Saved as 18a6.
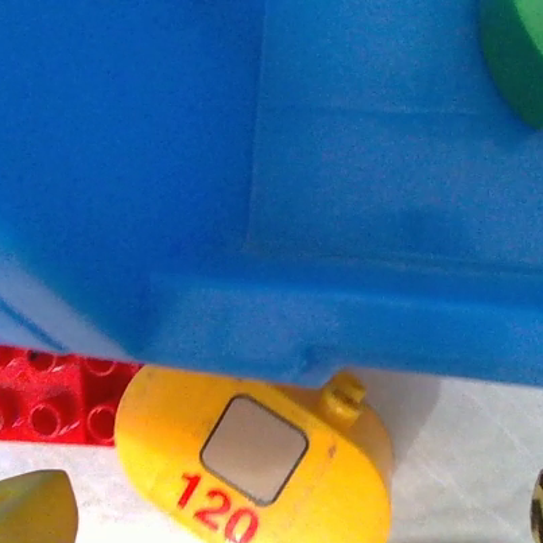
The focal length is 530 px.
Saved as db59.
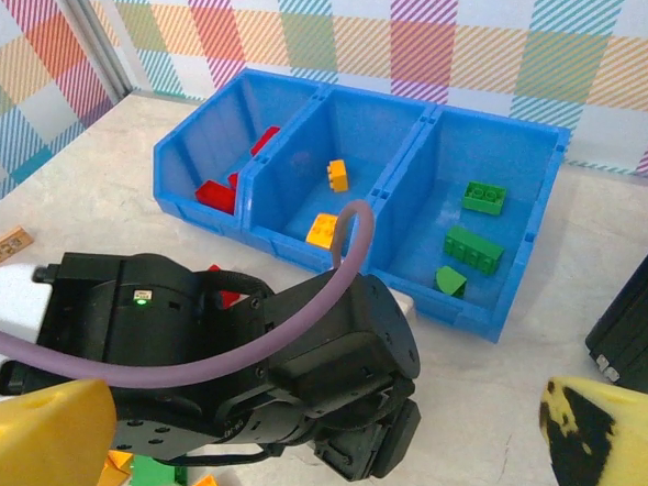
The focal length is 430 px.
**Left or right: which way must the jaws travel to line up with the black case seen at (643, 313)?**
Right

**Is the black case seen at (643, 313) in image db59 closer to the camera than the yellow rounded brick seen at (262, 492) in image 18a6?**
No

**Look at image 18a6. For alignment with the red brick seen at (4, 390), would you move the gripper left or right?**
Left

